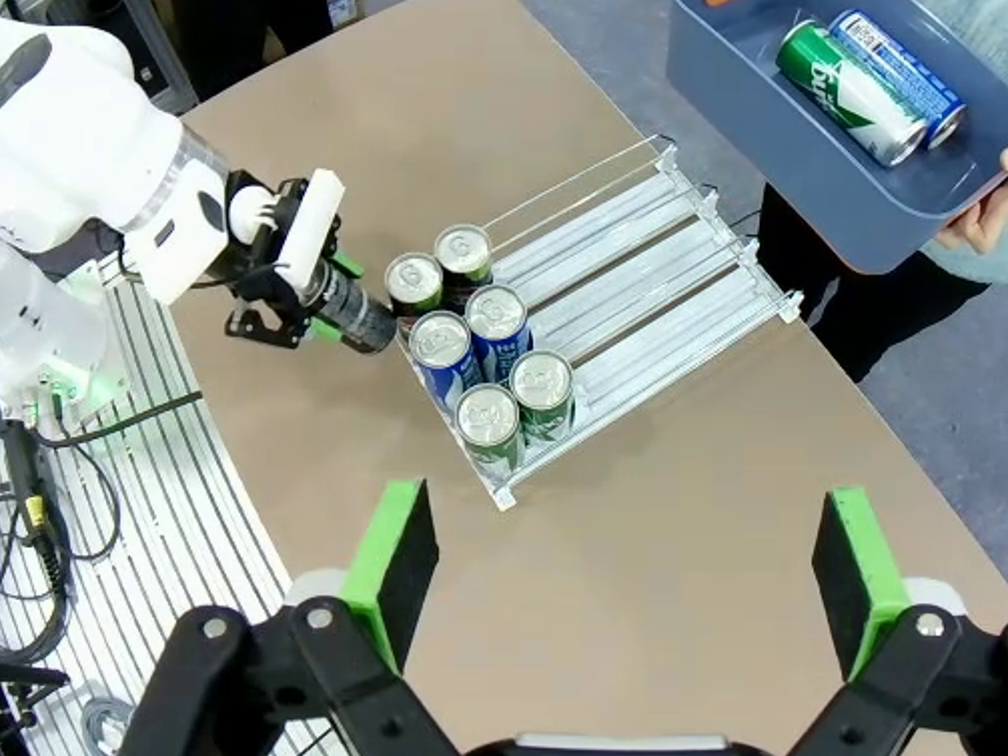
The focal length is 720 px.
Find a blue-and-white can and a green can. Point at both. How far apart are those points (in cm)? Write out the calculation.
Blue-and-white can: at (497, 311), depth ≈ 60.3 cm
Green can: at (542, 382), depth ≈ 58.1 cm
Gap across the image ≈ 6.9 cm
Depth gap = 60.3 - 58.1 = 2.2 cm
Distance = √(gap across the image² + depth gap²) = √(6.9² + 2.2²) = 7.2 cm
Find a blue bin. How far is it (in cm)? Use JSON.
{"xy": [738, 1], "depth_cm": 61.9}
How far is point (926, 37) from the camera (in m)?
0.57
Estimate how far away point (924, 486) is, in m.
0.70
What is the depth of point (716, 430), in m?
0.71
